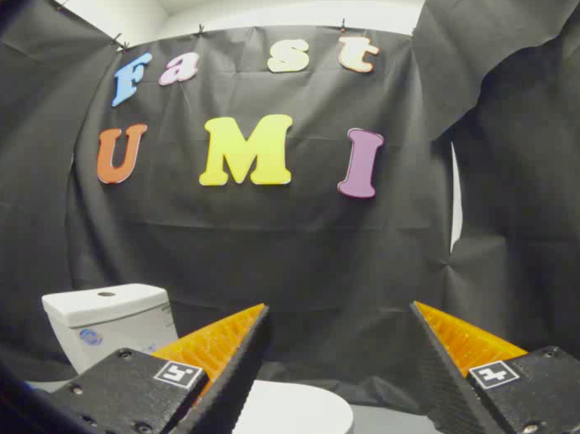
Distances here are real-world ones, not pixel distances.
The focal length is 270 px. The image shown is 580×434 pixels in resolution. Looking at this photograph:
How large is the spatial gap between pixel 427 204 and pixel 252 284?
81.8cm

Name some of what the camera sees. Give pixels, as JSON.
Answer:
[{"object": "white tank", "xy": [108, 319]}]

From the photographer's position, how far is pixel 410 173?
3.234 ft

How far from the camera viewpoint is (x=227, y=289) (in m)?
1.131

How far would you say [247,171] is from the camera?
1082mm

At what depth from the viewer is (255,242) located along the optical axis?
1.104m

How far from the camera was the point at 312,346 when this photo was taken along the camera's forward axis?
1103 mm

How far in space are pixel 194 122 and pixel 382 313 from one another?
4.208 ft

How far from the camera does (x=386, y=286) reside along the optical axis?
103.4 centimetres

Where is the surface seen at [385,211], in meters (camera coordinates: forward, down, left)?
(1.035, -0.023, -0.384)

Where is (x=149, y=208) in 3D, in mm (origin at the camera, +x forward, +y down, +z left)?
(1141, -36, 672)

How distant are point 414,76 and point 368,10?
62.7 cm

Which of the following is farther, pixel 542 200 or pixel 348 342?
pixel 348 342

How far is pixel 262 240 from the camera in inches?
43.33

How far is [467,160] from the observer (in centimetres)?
74.6

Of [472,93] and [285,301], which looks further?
[285,301]

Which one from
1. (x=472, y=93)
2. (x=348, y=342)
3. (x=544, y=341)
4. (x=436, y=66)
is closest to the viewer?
(x=544, y=341)

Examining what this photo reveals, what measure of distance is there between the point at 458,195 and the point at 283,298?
2.823 ft
